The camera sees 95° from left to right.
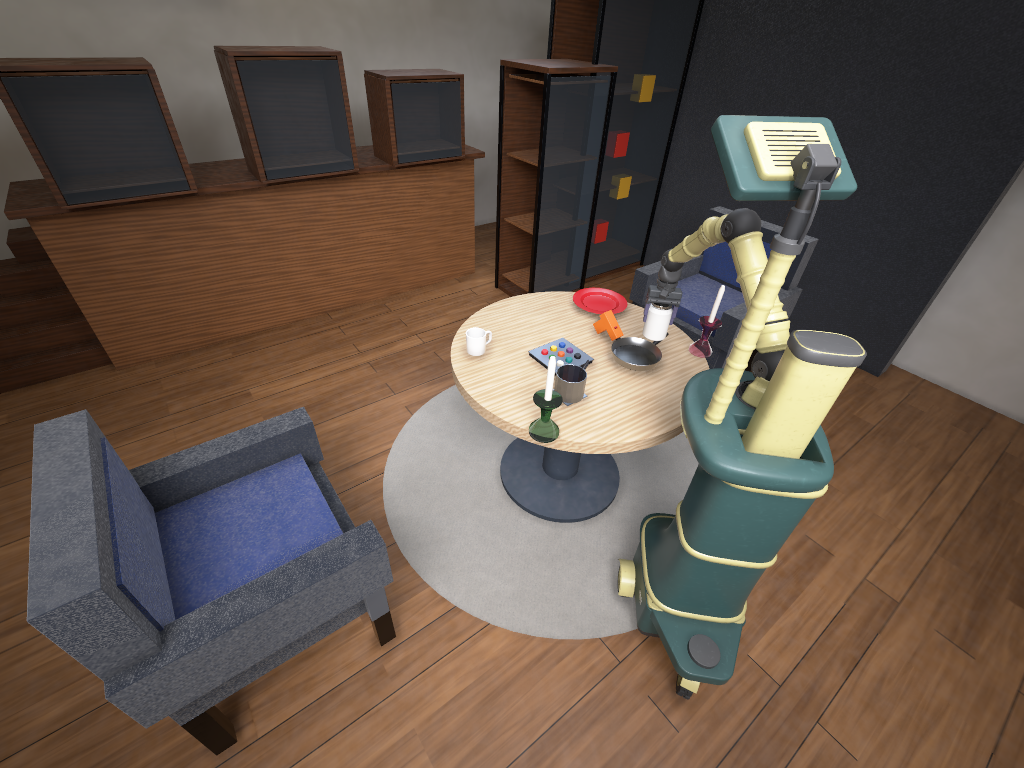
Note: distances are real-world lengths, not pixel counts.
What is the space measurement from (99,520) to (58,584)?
0.162m

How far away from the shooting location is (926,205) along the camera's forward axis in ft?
8.761

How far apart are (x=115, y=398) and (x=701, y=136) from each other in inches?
168.34

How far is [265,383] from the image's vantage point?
2.834m

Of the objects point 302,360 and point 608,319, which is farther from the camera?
point 302,360

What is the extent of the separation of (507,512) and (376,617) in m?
0.809

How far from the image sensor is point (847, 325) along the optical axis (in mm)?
3209

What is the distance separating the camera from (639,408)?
5.440 ft

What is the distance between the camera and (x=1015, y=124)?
7.559 ft

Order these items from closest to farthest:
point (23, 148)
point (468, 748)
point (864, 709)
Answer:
point (468, 748) < point (864, 709) < point (23, 148)

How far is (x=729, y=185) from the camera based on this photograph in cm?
91.1

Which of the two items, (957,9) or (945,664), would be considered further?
(957,9)

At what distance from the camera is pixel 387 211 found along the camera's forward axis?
3364mm

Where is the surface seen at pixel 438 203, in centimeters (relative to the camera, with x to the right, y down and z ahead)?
(-55.9, -137.3, 357.3)

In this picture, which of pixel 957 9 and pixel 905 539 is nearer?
pixel 905 539

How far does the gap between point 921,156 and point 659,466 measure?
7.480 feet

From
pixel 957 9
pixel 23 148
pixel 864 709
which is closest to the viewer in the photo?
pixel 864 709

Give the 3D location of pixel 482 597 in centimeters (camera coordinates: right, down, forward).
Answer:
(-11.7, 84.7, 186.2)

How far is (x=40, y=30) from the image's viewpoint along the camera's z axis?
8.553 ft

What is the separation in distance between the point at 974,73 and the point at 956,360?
1639mm

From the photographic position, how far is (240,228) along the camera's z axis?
2.861m

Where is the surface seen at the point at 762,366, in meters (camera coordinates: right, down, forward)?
(0.658, -0.046, 1.233)

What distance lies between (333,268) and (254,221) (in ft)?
1.906
